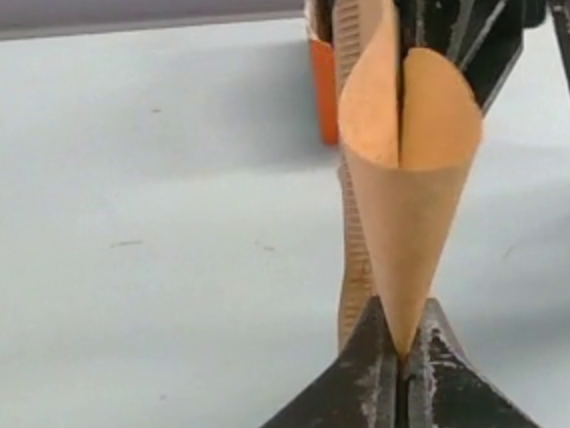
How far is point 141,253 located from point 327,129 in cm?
18.5

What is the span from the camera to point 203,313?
0.62 meters

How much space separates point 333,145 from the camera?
0.69 metres

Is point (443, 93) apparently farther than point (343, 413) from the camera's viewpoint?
Yes

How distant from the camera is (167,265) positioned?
0.65 meters

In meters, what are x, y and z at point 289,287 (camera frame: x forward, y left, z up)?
(0.623, -0.004, -0.057)

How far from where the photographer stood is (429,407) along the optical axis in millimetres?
91

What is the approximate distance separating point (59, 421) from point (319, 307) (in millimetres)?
203

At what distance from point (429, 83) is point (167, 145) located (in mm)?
621

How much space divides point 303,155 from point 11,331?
27.1 centimetres

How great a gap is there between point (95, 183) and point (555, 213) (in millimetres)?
393

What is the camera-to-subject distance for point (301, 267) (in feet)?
2.07

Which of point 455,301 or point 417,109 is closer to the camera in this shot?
point 417,109

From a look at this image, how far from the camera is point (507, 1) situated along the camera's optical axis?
0.20 metres

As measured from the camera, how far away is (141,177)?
0.70m

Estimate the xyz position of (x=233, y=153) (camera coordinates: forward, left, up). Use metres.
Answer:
(0.705, 0.044, 0.054)

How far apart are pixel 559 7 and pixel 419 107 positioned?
2.338 feet

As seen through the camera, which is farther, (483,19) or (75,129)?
(75,129)

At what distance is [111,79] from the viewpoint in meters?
0.78

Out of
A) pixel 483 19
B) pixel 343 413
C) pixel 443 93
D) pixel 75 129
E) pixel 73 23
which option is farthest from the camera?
pixel 73 23

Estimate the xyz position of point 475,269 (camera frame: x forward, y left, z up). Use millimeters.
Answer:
(605, -150, -44)

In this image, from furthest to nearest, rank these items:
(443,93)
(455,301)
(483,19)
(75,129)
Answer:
(75,129)
(455,301)
(483,19)
(443,93)

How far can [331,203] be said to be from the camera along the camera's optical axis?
26.01 inches
